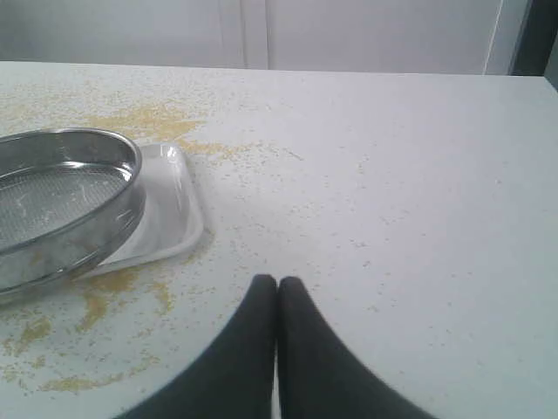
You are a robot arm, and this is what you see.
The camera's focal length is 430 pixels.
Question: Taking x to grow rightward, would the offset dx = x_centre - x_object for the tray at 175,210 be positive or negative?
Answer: positive

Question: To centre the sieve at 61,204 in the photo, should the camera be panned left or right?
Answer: left

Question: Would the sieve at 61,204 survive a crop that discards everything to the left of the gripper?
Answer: no

